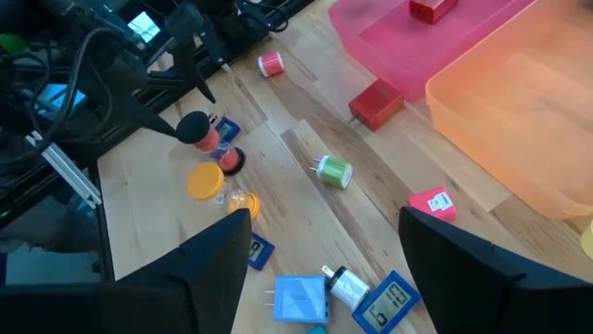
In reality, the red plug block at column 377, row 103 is 6 centimeters wide.
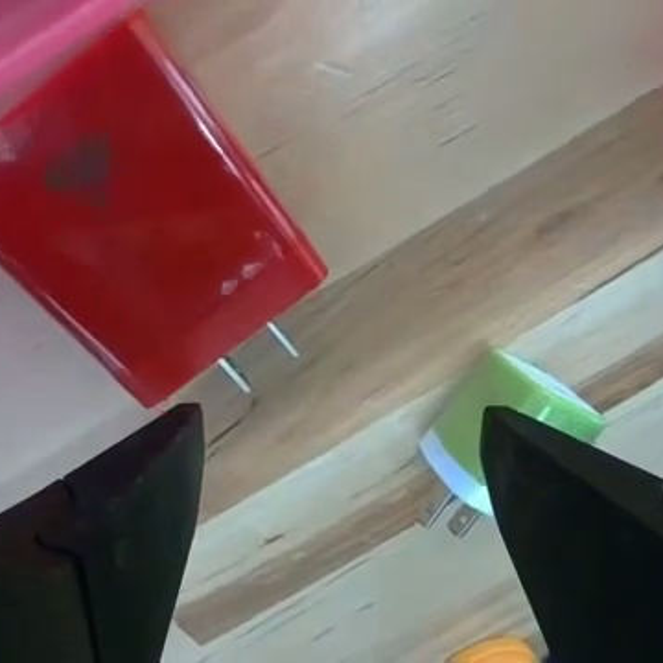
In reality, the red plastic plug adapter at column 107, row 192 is 5 centimeters wide.
